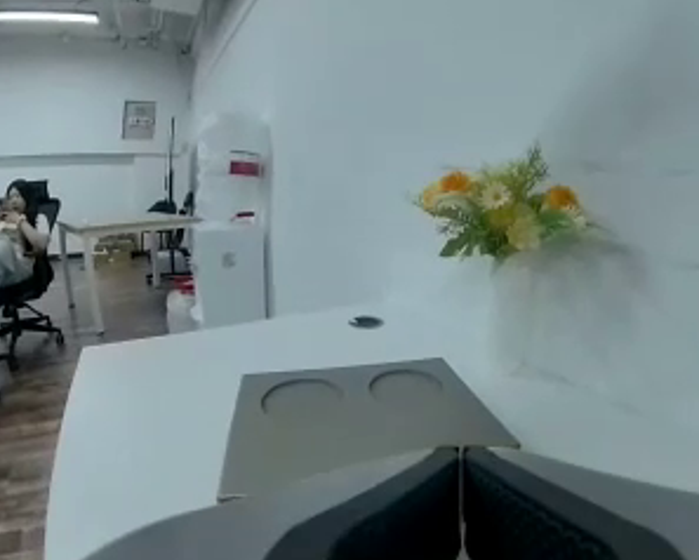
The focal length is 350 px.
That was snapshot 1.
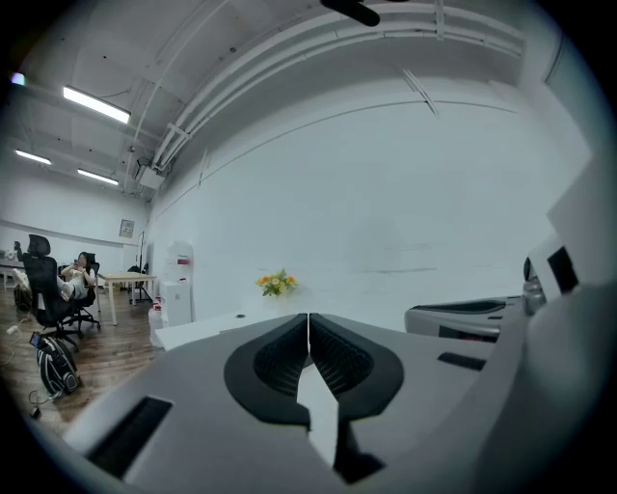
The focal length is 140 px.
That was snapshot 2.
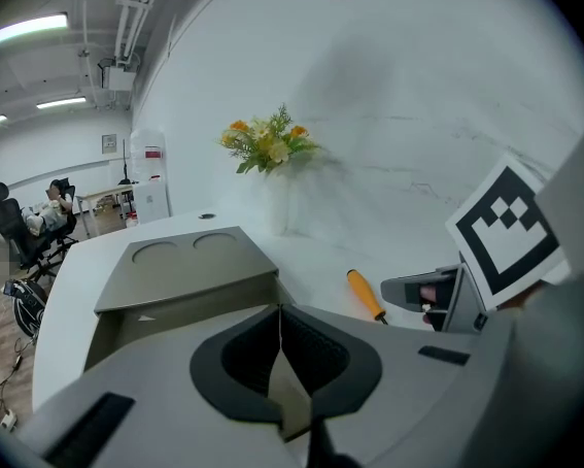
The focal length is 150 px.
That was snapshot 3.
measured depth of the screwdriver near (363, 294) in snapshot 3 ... 220 mm
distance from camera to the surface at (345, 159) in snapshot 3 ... 324 mm
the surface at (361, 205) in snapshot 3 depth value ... 338 mm
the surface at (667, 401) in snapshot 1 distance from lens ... 305 mm
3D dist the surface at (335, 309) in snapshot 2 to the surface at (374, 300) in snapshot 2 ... 201 mm
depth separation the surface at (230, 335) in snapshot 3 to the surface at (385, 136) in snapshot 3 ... 198 mm
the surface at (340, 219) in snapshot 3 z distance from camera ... 375 mm
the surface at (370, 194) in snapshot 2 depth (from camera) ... 690 mm
